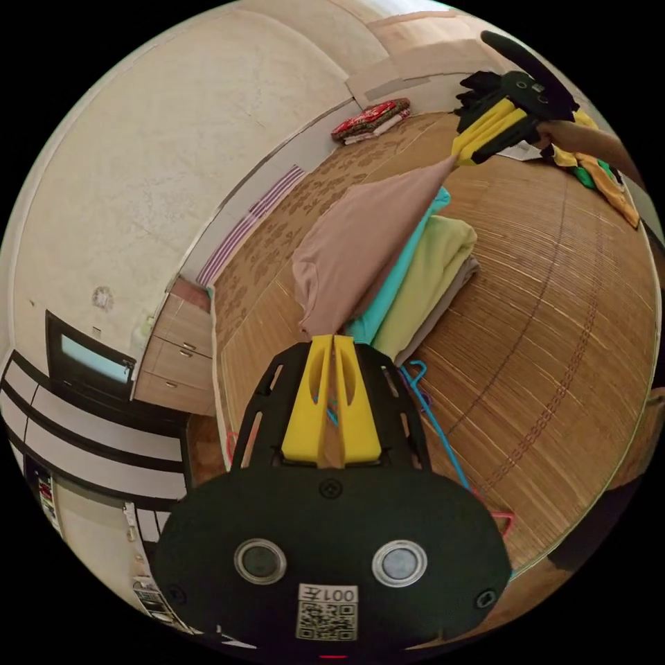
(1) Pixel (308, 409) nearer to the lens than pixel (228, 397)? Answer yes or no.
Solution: Yes.
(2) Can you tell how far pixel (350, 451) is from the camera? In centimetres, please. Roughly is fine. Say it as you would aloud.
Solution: Six centimetres.
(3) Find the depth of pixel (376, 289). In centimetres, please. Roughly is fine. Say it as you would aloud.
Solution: Twenty-one centimetres.
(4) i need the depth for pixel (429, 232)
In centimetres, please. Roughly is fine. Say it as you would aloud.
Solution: Twenty centimetres.
